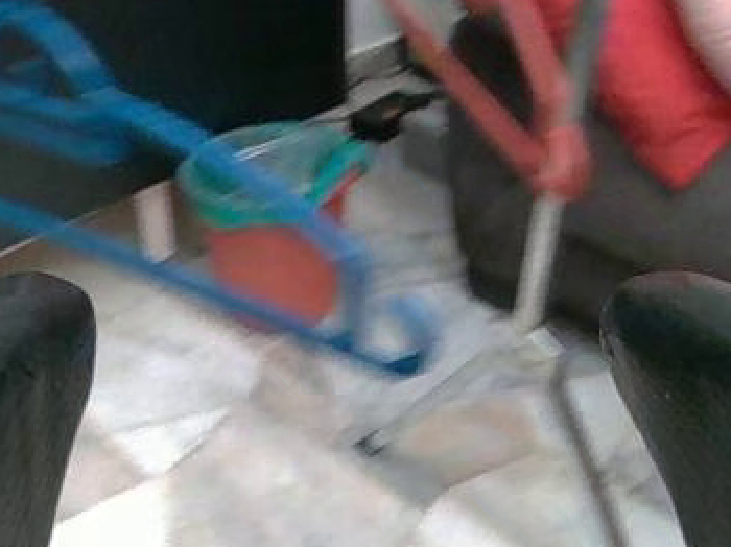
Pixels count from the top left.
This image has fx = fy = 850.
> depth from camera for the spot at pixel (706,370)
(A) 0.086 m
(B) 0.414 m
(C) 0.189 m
A
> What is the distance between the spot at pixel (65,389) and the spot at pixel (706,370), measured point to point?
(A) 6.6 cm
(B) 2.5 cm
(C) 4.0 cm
A
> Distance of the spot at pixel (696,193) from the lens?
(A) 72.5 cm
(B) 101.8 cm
B
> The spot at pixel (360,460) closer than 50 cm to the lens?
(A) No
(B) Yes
A
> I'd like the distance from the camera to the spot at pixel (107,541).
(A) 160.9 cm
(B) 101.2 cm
B
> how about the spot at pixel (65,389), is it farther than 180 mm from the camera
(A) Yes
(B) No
B
